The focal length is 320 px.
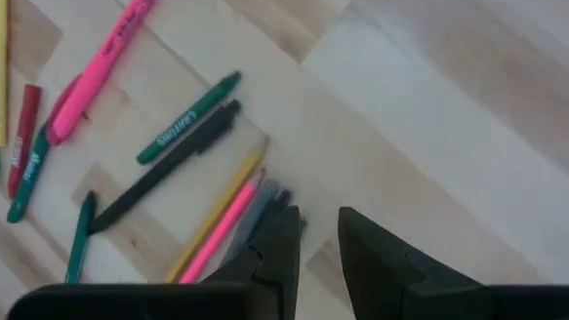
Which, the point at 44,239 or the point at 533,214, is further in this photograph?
the point at 44,239

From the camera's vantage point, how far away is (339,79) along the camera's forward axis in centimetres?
17.8

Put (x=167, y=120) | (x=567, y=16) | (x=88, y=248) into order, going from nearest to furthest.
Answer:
(x=567, y=16) < (x=167, y=120) < (x=88, y=248)

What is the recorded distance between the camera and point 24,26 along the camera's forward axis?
0.757 feet

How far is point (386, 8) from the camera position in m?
0.169

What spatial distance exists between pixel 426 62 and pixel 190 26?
0.140 m

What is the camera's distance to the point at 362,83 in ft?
0.574

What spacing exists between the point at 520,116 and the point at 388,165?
68 millimetres

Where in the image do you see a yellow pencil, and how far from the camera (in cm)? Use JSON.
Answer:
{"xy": [221, 206], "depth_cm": 19.9}

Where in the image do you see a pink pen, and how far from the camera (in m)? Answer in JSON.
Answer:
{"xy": [221, 234], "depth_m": 0.198}

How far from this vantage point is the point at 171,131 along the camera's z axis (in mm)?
199

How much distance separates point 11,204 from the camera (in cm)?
24.0

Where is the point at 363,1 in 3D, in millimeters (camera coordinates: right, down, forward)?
(43, -86, 172)

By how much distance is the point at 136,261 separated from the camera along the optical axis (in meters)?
0.221

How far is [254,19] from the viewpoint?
188 millimetres

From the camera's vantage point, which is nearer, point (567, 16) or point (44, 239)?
point (567, 16)

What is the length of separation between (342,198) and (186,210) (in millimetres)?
101

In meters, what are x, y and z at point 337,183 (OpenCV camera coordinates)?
(0.030, 0.014, 0.182)

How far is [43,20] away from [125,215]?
149 mm
